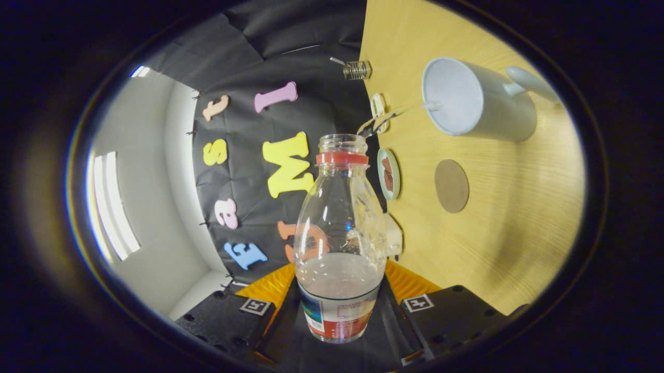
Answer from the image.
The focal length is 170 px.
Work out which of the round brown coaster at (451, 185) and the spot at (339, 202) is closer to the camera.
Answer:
The spot at (339, 202)
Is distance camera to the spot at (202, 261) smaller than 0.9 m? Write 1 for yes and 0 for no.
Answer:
0
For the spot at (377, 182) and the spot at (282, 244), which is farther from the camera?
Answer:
The spot at (282, 244)
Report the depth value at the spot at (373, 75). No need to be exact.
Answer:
0.47 m
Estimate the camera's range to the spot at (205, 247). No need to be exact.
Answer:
1.21 m
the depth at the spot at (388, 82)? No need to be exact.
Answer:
0.37 m
